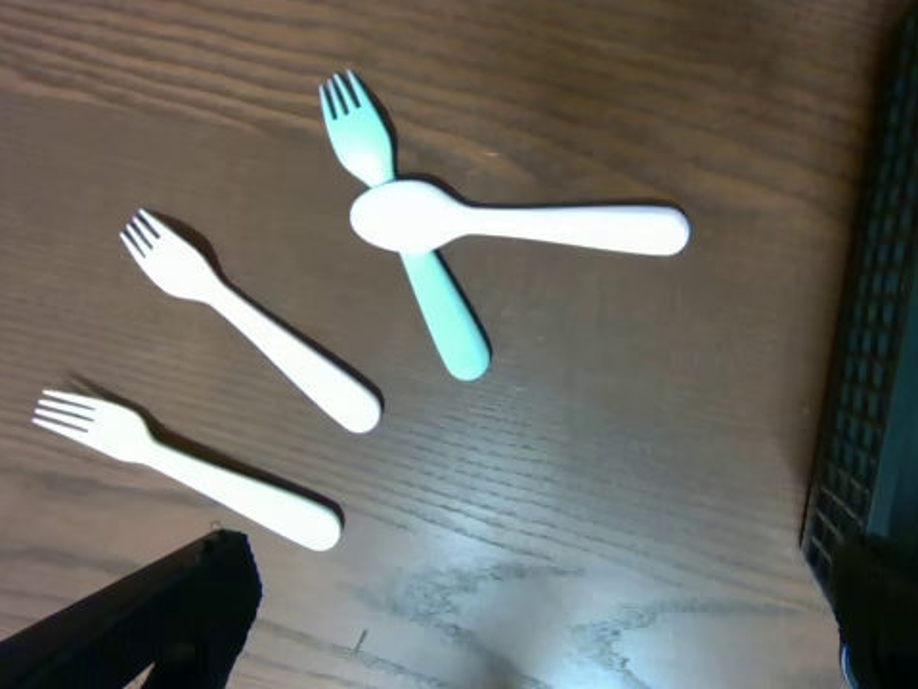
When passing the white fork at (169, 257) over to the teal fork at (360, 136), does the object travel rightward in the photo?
Yes.

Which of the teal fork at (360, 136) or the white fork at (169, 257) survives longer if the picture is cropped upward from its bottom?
The teal fork.

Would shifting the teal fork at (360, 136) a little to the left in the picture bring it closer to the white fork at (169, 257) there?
Yes.

